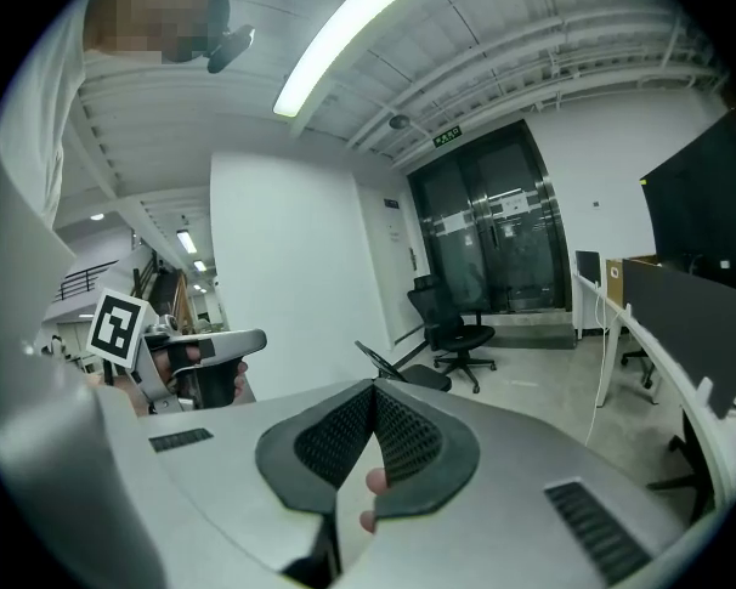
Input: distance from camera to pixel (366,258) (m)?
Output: ~1.948 metres
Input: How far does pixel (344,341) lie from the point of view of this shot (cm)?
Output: ~169.9 centimetres
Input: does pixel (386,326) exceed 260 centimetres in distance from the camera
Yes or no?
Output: no
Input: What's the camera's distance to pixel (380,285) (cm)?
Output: ~205.6 centimetres
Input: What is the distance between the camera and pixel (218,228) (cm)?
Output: ~105.5 centimetres
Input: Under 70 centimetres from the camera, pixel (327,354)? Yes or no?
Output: no
